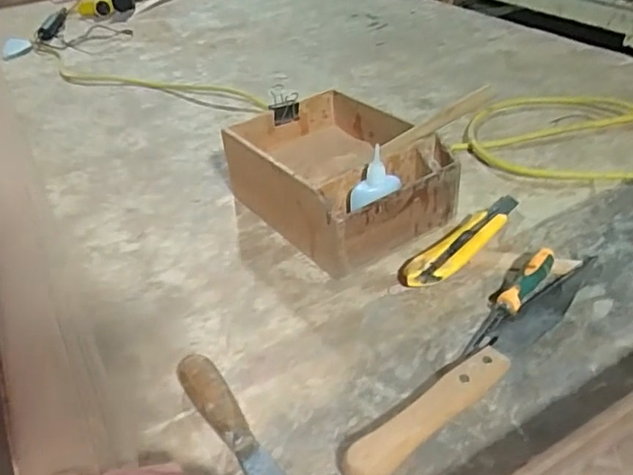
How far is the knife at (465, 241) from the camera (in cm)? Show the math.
Opposite edges: (404, 286), (518, 202)
True size across the view ≈ 13.3 cm
Size in the image = √((518 - 404)² + (286 - 202)²) = 142 px
Focal length ≈ 560 px
Distance from the camera = focal length × true size / size in the image = 560 × 13.3 / 142 = 52.5 cm
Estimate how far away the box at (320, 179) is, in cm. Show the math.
Opposite edges: (261, 218), (436, 134)
True size across the view ≈ 20.2 cm
Size in the image = √((436 - 261)² + (218 - 134)²) = 194 px
Distance from the camera = focal length × true size / size in the image = 560 × 20.2 / 194 = 58.3 cm
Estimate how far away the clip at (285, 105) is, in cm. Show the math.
Opposite edges: (280, 84), (280, 125)
True size across the view ≈ 4.7 cm
Size in the image = 125 - 84 = 41 px
Distance from the camera = focal length × true size / size in the image = 560 × 4.7 / 41 = 64.2 cm
